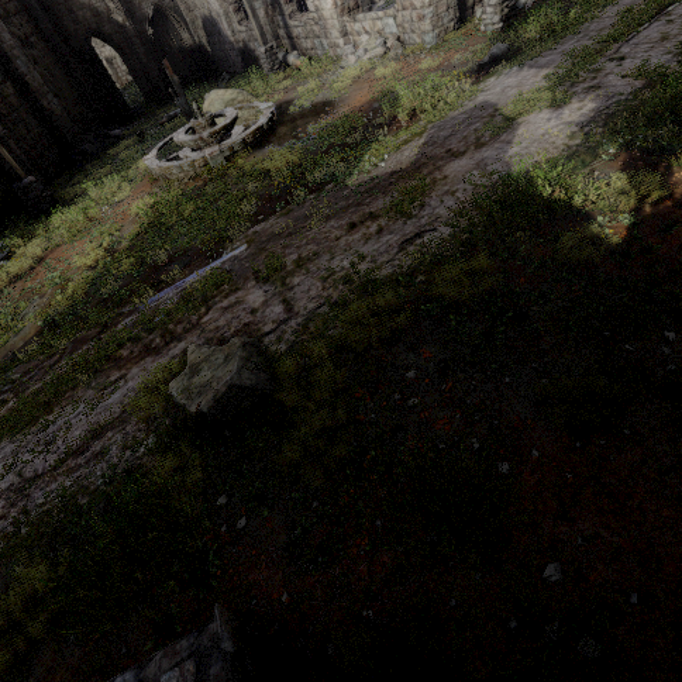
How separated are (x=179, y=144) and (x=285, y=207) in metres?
6.05

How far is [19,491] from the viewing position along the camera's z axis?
6.07 m

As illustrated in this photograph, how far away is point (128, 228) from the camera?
36.7 feet

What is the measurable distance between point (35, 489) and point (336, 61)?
1677cm

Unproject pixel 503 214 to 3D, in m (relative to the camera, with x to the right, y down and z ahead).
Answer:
(2.36, -1.84, 6.38)

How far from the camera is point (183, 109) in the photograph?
1700 cm

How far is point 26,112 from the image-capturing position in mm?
18933

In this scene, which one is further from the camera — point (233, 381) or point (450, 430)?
point (233, 381)

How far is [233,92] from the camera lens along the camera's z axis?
15640 mm

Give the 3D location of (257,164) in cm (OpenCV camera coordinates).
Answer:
(-213, -451, 1109)

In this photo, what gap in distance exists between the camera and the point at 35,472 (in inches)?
240

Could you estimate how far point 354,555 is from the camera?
4.21 meters

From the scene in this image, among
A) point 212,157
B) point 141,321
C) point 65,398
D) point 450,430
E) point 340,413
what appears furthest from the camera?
point 212,157

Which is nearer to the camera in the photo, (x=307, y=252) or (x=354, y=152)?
(x=307, y=252)

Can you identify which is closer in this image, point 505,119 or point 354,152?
point 505,119

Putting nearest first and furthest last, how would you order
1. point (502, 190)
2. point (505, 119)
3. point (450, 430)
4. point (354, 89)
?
point (450, 430) → point (502, 190) → point (505, 119) → point (354, 89)

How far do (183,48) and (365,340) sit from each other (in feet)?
96.5

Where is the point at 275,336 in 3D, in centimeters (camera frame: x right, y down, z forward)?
(-93, -9, 644)

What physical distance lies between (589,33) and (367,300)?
31.3 ft

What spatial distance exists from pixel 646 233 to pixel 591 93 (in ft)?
13.9

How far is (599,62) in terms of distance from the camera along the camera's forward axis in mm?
8905

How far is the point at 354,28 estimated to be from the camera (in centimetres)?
1583

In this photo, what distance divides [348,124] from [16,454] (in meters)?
9.55
